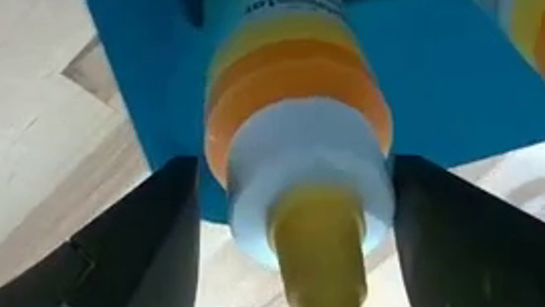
If I'm looking through this camera, how far away is pixel 529,259?
Answer: 74 mm
If I'm looking through this camera, how far away is the orange-banded bottle near 289,132?
Answer: 96 mm
If I'm looking through this camera, how far away is pixel 299,168?
Answer: 92 mm
If I'm looking through this camera, how far away is pixel 37,257?
Answer: 235 mm
If I'm looking through this camera, how far away is pixel 323,194?
Answer: 91 mm
If I'm looking through this camera, how far away is pixel 390,279?
Answer: 277 mm
